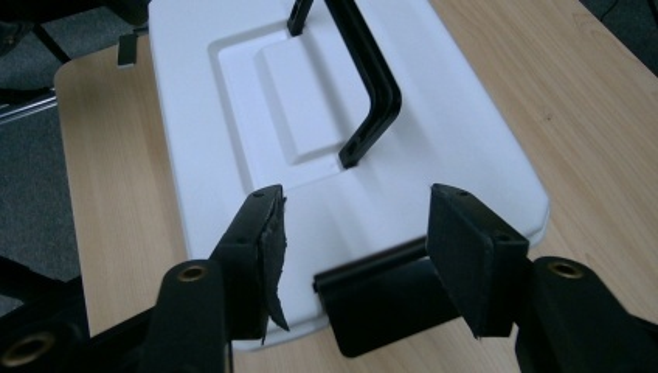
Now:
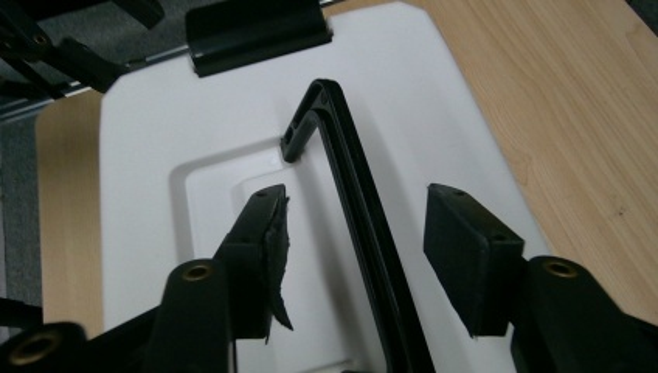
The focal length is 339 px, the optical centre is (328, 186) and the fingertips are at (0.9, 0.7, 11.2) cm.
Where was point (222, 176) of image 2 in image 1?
[245, 49]
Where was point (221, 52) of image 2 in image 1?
out of view
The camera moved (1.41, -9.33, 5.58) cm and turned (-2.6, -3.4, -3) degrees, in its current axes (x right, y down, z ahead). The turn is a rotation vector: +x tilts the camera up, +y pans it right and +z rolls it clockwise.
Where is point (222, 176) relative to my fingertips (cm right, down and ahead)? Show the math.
Match in image 1: (245, 49)
Lens distortion: small
Corrected for the turn = (245, 49) rotated by (2.6, 3.4, 3) degrees = (272, 29)
Disparity in y = 29 - 176 = -147 px
Pixels from centre = 29 - 186 = -157 px
Depth = (focal length * move down - pixels from centre * move ahead) / disparity = (339 * (-9.33) - (-157) * 5.58) / (-147) = (-3162.87 - (-876.06)) / (-147) = -2286.81 / (-147) = 15.6 cm
Right of the camera = (x - centre x) * depth / focal length = (222 - 328) * 15.6 / 339 = -4.9 cm
Down from the camera = (y - centre y) * depth / focal length = (176 - 186) * 15.6 / 339 = -0.5 cm
Offset = (right, down, depth) - fingertips = (-4.9, -0.5, 15.6) - (0.9, 0.7, 11.2) = (-5.8, -1.2, 4.4) cm
Between the fingers? no
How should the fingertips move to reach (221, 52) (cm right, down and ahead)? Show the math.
Match in image 1: out of view, so can't triangulate
Estimated depth ≈ 16.4 cm
Right of the camera = (x - centre x) * depth / focal length = (221 - 328) * 16.4 / 339 = -5.2 cm
Down from the camera = (y - centre y) * depth / focal length = (52 - 186) * 16.4 / 339 = -6.5 cm
Offset = (right, down, depth) - fingertips = (-5.2, -6.5, 16.4) - (0.9, 0.7, 11.2) = (-6.1, -7.2, 5.2) cm
Between the fingers? no
